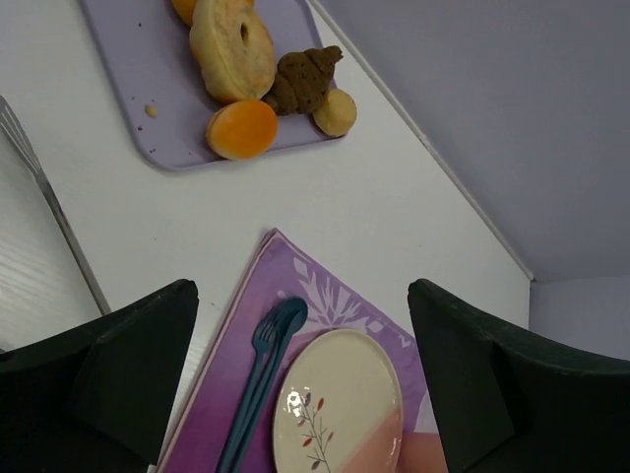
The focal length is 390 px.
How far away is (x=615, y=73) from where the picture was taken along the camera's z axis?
54.0 centimetres

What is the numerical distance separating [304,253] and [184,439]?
22.7 cm

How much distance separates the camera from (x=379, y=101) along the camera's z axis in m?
0.64

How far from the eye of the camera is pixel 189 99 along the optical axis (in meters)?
0.39

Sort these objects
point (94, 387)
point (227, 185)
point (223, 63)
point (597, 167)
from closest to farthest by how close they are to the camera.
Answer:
point (94, 387), point (223, 63), point (227, 185), point (597, 167)

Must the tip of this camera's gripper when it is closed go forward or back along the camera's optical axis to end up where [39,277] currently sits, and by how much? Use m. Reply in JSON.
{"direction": "forward", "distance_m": 0.133}

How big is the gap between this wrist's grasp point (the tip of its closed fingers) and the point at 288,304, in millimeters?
274

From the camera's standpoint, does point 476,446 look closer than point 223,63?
Yes

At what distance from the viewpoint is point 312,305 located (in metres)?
0.45

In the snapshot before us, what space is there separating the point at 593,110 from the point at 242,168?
1.819 feet

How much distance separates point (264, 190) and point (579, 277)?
887 mm

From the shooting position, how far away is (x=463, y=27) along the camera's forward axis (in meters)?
0.55

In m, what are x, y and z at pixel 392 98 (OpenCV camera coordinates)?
(0.130, -0.250, 0.667)

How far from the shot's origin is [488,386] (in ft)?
0.27

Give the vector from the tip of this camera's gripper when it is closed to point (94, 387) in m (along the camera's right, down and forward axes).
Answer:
(-0.041, 0.014, -0.069)

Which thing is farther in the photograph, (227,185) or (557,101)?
(557,101)

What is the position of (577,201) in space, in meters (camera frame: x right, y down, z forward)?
(0.515, -0.080, 0.756)

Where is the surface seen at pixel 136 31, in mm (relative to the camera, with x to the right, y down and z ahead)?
(-174, -202, 365)

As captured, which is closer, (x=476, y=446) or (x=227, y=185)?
(x=476, y=446)

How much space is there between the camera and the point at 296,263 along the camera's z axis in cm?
44.4

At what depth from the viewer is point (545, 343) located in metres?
0.08

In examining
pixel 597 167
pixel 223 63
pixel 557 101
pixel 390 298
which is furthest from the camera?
pixel 597 167

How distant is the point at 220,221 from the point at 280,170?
0.351ft

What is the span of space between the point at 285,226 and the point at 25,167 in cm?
25.0

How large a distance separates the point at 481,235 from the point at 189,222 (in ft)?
2.12

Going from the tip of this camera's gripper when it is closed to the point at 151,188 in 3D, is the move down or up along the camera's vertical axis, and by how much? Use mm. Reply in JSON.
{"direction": "up", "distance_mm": 65}

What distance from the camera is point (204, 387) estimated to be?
347 millimetres
